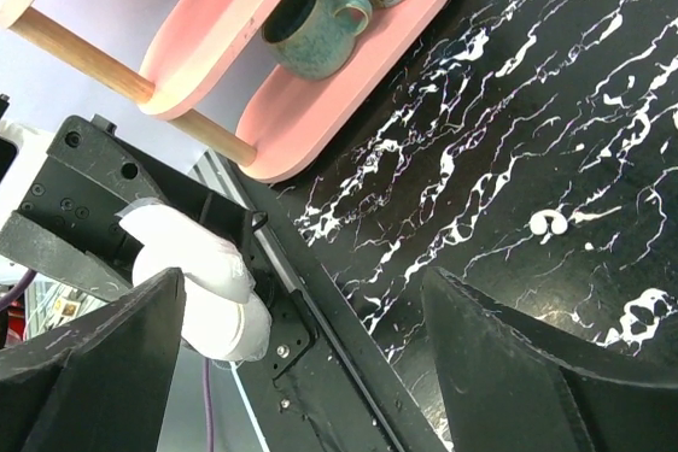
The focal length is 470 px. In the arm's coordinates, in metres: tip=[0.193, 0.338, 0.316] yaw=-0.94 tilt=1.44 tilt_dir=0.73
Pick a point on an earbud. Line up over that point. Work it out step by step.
Earbud: at (545, 221)
Spot straight below the gripper: (557, 397)
Error right in the image ≈ 0.029 m (as if seen from straight overhead; perspective puts the point's pixel left of the landing spot)
Error up in the image ≈ 0.138 m
Image right, in the arm's axes = (cos(yaw), sin(yaw)) = (cos(-0.94), sin(-0.94)) = (0.590, -0.808)
Image up, in the arm's axes = (-sin(yaw), cos(yaw)) = (0.808, 0.590)
Move = error right × image right + error up × image up = 0.029 × (0.590, -0.808) + 0.138 × (0.808, 0.590) = (0.129, 0.058) m
New position = tip + move = (0.193, 0.338) + (0.129, 0.058) = (0.322, 0.396) m
Length of the move = √(0.129² + 0.058²) = 0.141 m
Lined up to begin with (within 0.02 m)? 0.141 ≥ 0.02, so no
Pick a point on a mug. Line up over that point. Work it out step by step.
Mug: at (309, 31)
Spot straight below the gripper: (557, 397)
Error right in the image ≈ -0.131 m
Error up in the image ≈ 0.393 m
Image right, in the arm's axes = (cos(yaw), sin(yaw)) = (cos(-0.94), sin(-0.94)) = (0.590, -0.808)
Image up, in the arm's axes = (-sin(yaw), cos(yaw)) = (0.808, 0.590)
Move = error right × image right + error up × image up = -0.131 × (0.590, -0.808) + 0.393 × (0.808, 0.590) = (0.240, 0.338) m
New position = tip + move = (0.193, 0.338) + (0.240, 0.338) = (0.433, 0.676) m
Length of the move = √(0.240² + 0.338²) = 0.415 m
Lined up to begin with (within 0.02 m)? 0.415 ≥ 0.02, so no
